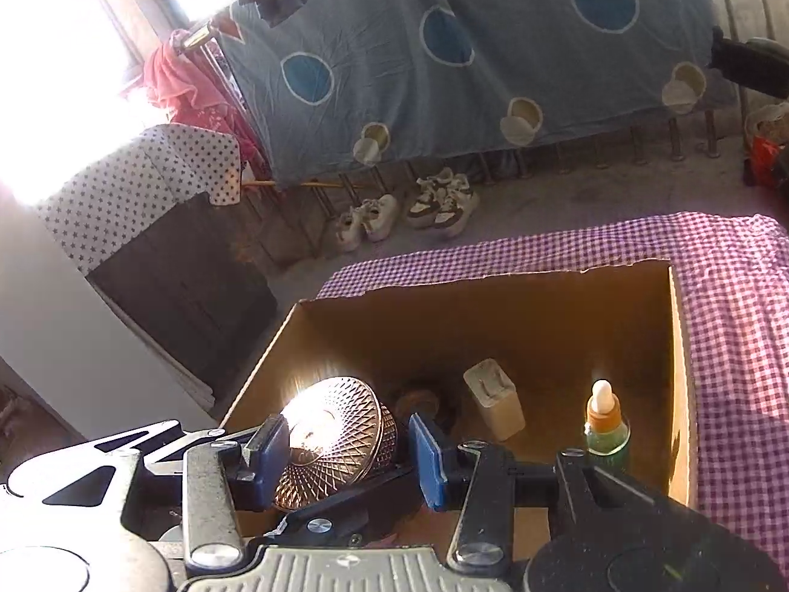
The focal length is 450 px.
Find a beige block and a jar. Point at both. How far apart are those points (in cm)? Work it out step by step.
Beige block: pixel (494, 399), depth ≈ 28.4 cm
Jar: pixel (334, 442), depth ≈ 13.6 cm
Offset across the image ≈ 10.2 cm
Depth offset = 28.4 - 13.6 = 14.8 cm
Total distance = √(offset across the image² + depth offset²) = √(10.2² + 14.8²) = 18.0 cm
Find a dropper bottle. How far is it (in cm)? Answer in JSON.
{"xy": [605, 424], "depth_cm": 20.6}
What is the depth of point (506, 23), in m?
1.031
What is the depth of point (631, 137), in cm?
114.7
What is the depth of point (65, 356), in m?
0.838
